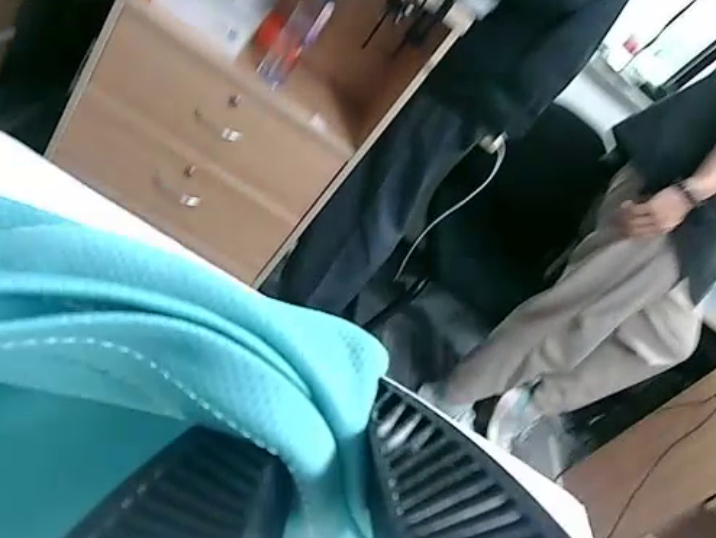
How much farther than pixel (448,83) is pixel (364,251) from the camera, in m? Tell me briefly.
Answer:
Roughly 0.20 m.
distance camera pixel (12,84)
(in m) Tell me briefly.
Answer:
Approximately 1.80 m.
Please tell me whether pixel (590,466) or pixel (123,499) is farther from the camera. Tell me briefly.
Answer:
Pixel (590,466) lies farther out.
